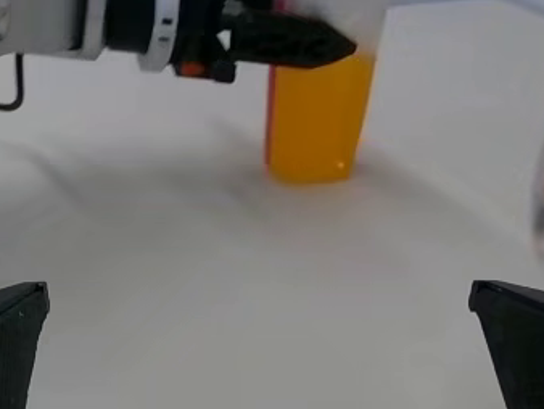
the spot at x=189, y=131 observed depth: 19.1 inches
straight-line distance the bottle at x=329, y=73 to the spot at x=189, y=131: 5.5 inches
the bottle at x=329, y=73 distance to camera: 15.2 inches
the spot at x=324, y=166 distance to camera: 16.4 inches
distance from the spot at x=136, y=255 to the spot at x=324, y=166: 5.6 inches
